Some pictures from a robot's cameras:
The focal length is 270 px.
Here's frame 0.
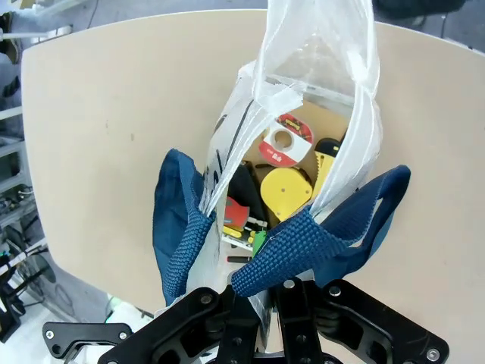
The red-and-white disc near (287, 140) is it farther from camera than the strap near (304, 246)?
yes
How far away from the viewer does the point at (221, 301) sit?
Around 0.101m.
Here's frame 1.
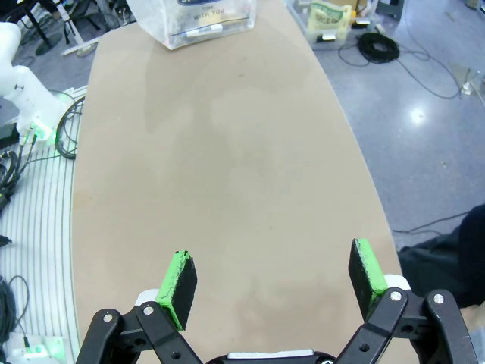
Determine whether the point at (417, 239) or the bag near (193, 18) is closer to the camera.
The nearer one is the bag near (193, 18).
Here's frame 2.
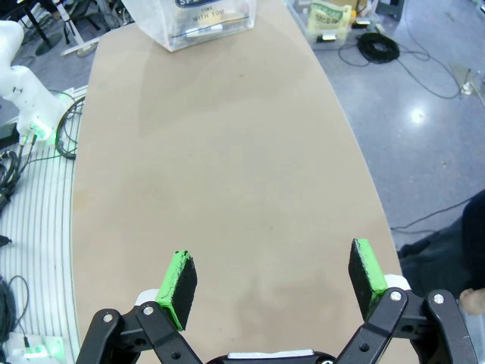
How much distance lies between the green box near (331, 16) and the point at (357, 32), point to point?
Just about 0.515m.
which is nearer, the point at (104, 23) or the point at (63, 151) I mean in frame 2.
Closer: the point at (63, 151)
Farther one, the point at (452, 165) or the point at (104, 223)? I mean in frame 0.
I'd go with the point at (104, 223).
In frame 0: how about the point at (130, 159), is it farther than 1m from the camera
no
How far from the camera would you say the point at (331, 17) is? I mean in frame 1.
Depth: 1.596m.
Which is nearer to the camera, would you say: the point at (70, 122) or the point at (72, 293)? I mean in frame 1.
The point at (72, 293) is closest.
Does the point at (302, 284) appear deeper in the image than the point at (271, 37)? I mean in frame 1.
no
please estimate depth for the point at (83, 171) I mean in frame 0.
About 0.478m from the camera.
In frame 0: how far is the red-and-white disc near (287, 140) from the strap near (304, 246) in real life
I get 0.255m.
